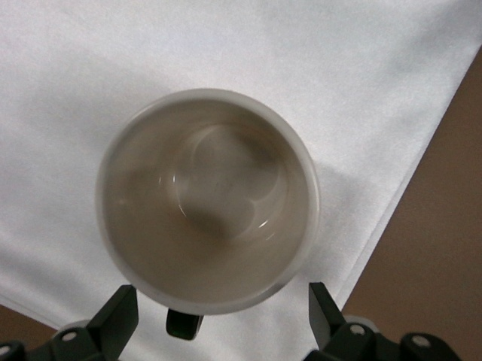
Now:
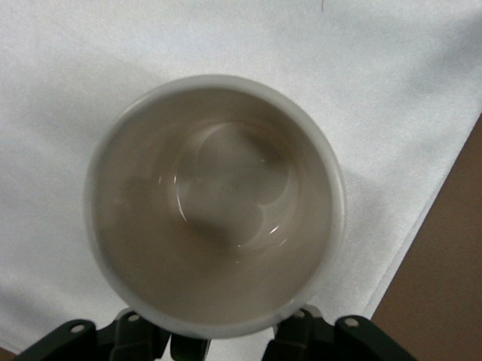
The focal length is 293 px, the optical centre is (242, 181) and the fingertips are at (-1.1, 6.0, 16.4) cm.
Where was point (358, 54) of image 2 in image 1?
[344, 38]
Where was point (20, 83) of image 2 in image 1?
[32, 69]
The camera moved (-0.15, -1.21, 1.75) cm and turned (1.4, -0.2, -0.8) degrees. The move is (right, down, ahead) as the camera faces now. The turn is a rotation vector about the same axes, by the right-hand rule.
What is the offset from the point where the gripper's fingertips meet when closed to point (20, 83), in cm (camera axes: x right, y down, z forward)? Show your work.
Same point in image 1: (32, 69)
Lens distortion: small
Corrected for the turn = (32, 69) rotated by (-1.4, 0.2, 0.8) degrees = (37, 75)
Disparity in x = 37 - 20 = 17 px
Pixels from centre = 37 - 242 = -205 px
Depth = (focal length * move right - pixels from centre * move ahead) / disparity = (293 * (-0.15) - (-205) * 1.75) / 17 = (-43.95 - (-358.75)) / 17 = 314.8 / 17 = 18.5 cm
Right of the camera ≈ -14.2 cm
Down from the camera ≈ -6.3 cm
From the fingertips = (right, down, depth) - fingertips = (-14.2, -6.3, 18.5) - (-1.1, 6.0, 16.4) = (-13.1, -12.3, 2.1) cm
If I closed now, would that point be between the fingertips? no
